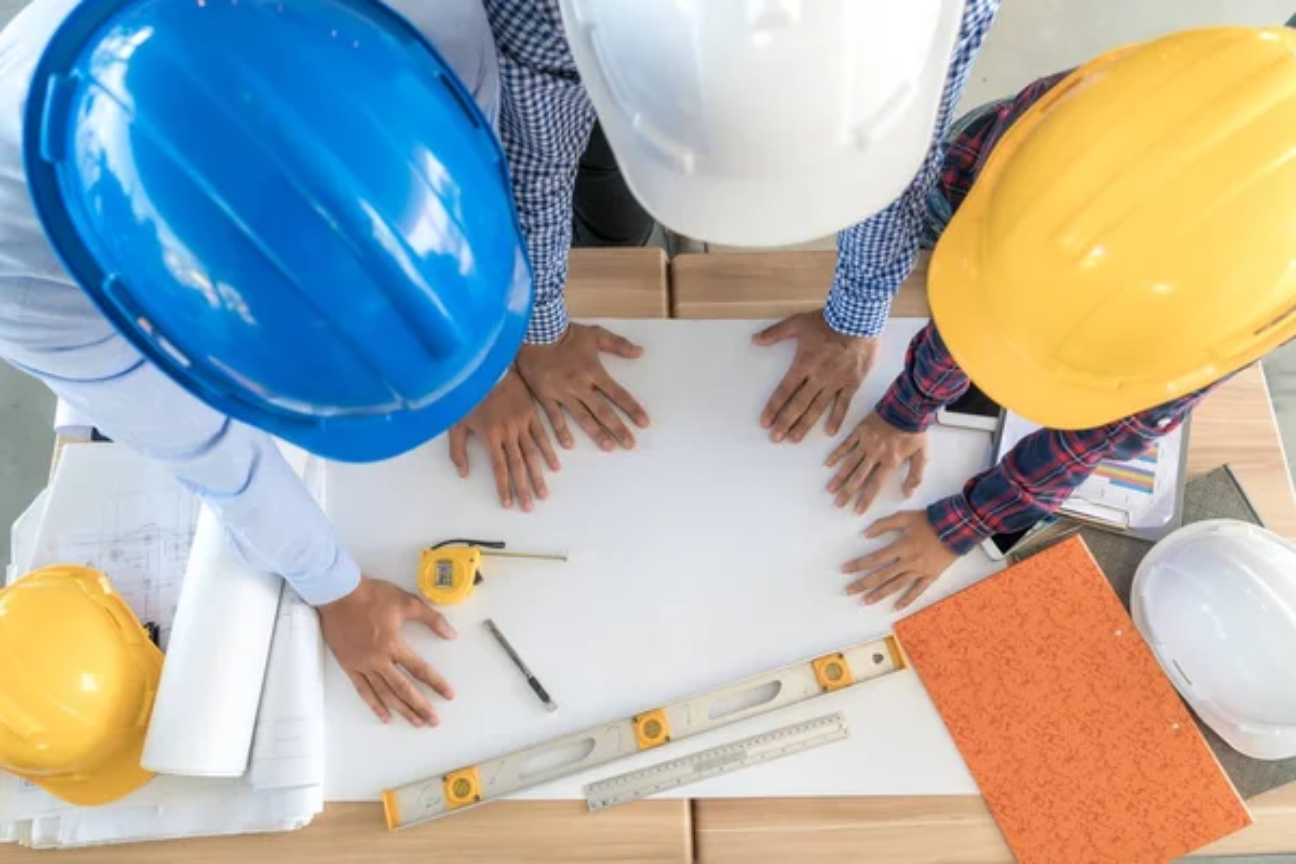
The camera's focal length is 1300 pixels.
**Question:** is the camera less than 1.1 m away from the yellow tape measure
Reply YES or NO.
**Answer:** NO

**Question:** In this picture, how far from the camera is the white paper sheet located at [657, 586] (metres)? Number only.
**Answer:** 1.54

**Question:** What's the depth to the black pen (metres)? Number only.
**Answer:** 1.50

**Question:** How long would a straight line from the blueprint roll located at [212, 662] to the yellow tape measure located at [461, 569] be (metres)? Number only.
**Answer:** 0.29

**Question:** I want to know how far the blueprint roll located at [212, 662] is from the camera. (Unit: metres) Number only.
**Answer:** 1.43

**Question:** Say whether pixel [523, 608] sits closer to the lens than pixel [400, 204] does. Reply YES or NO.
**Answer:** NO

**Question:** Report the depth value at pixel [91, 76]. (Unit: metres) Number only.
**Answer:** 1.00

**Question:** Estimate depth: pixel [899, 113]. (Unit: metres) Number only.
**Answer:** 1.01

